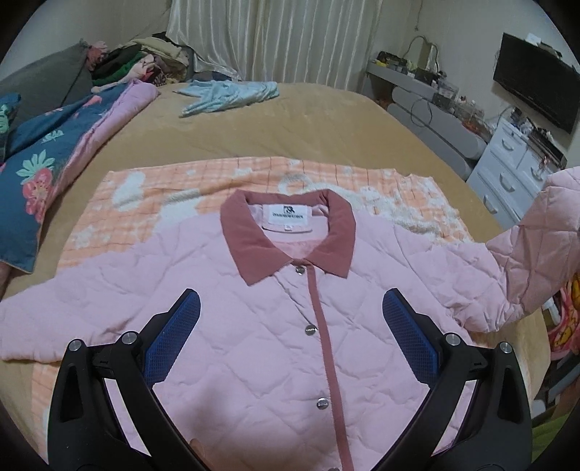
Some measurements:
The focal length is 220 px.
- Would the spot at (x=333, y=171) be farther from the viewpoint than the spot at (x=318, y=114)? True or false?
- false
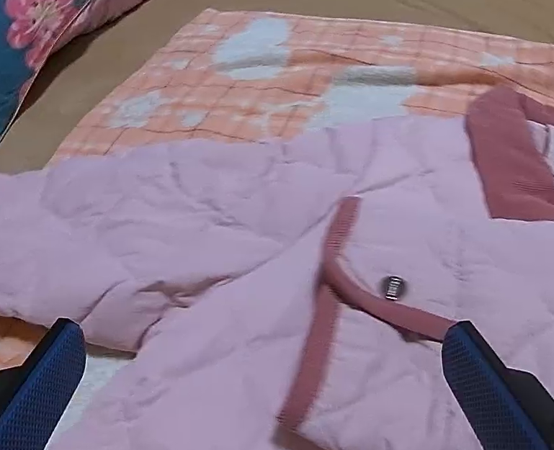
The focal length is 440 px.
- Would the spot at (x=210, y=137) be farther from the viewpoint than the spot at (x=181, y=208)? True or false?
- true
